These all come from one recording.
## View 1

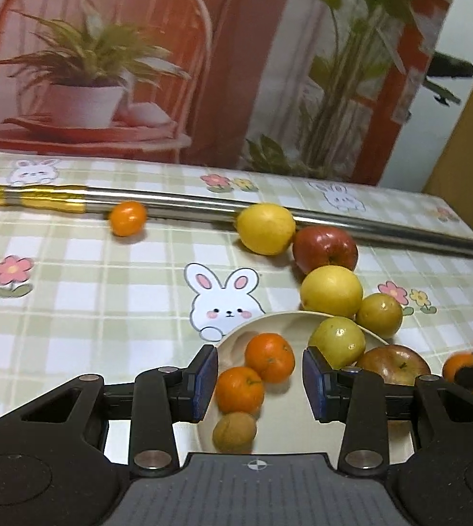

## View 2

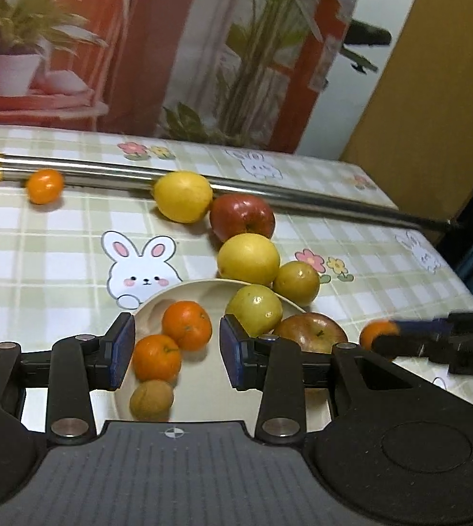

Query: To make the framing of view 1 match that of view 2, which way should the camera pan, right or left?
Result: right
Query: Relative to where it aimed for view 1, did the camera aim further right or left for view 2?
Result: right
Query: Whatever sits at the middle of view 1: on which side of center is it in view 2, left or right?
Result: left
